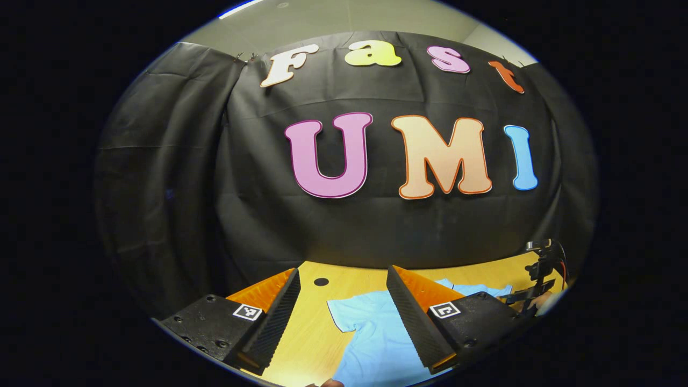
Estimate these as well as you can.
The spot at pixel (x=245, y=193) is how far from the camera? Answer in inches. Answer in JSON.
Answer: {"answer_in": 25.2}
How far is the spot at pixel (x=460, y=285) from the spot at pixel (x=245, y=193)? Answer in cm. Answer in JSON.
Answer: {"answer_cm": 88.9}
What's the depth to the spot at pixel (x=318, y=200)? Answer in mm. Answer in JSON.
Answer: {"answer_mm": 570}
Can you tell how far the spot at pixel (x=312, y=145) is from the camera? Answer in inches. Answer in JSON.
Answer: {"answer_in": 21.0}
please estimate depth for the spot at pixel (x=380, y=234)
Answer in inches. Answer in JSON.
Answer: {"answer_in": 21.4}
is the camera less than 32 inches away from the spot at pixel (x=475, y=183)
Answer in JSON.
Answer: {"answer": true}
